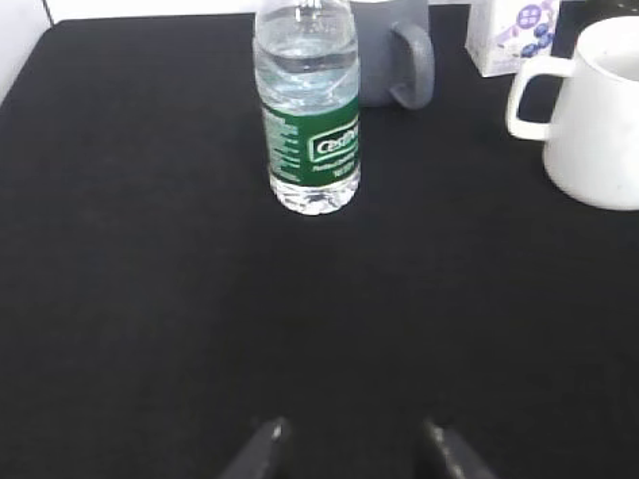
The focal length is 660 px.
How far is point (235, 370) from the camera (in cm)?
34.7
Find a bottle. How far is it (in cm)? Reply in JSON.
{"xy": [304, 43], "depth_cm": 35.2}
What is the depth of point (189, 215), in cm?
42.9
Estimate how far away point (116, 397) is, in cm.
33.8
